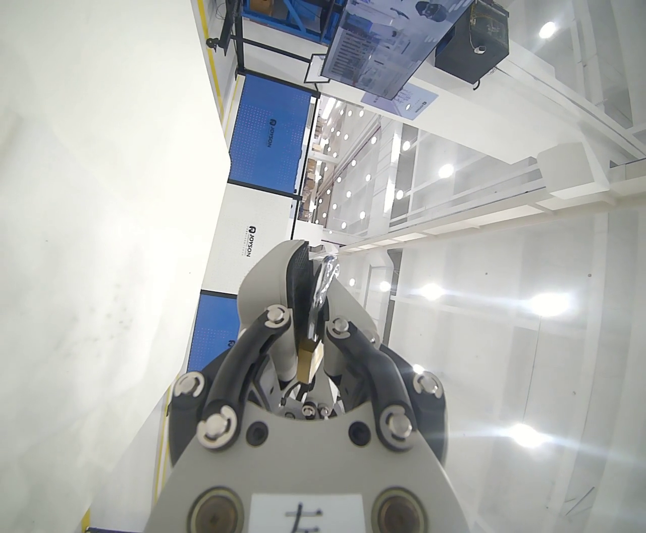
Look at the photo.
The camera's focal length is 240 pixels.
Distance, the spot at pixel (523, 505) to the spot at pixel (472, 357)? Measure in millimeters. ~3712mm
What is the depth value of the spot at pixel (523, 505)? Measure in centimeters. ~513.9cm
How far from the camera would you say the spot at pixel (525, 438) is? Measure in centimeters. ~535.9cm
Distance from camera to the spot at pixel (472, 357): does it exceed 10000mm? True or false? false
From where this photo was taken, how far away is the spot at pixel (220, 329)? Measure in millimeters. ~3052mm
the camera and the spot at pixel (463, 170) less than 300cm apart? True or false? false
